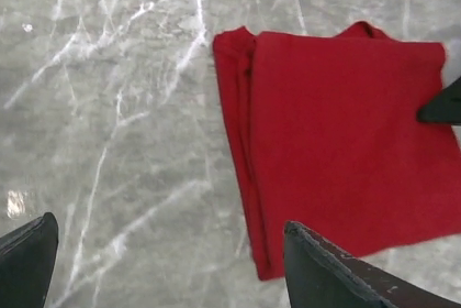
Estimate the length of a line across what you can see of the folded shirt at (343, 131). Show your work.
Physical size ~ 20.4 cm
Endpoints: (323, 37), (370, 254)
Size in pixels = sqrt((370 - 323)**2 + (254 - 37)**2) = 222 px
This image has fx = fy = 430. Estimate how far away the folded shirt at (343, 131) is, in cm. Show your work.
Depth = focal length * physical size / size in pixels = 430 * 20.4 / 222 = 39.5 cm
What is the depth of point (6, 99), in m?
0.314
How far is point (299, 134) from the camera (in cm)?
38.6
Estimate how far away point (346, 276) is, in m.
0.094
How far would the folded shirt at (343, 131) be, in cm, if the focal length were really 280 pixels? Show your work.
Depth = focal length * physical size / size in pixels = 280 * 20.4 / 222 = 25.7 cm
